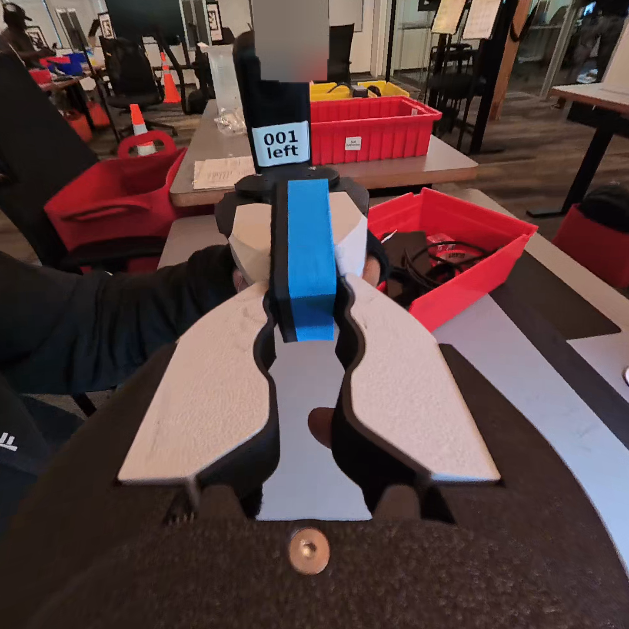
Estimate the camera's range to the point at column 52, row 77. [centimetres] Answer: 364.9 cm.
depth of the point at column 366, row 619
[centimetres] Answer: 4.4 cm.
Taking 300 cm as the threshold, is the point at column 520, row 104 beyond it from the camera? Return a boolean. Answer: True
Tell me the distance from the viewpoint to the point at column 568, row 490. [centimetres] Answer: 6.2 cm.
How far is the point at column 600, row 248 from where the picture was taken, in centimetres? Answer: 170.7 cm.
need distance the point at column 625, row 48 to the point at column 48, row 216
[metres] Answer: 5.596 m.
